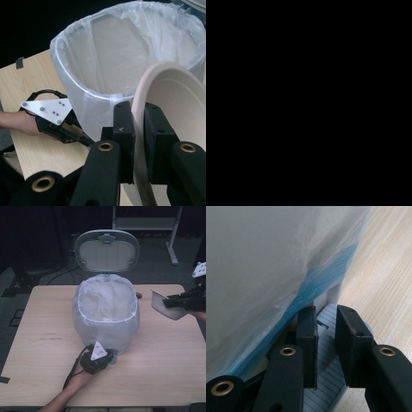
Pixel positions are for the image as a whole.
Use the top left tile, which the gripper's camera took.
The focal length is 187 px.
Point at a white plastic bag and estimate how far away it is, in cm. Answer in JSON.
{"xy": [123, 47], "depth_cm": 39.2}
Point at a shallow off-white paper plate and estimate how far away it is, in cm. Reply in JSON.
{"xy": [187, 124], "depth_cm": 19.6}
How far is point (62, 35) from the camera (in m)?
0.280
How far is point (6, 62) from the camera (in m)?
1.278
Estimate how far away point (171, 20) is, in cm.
30.2
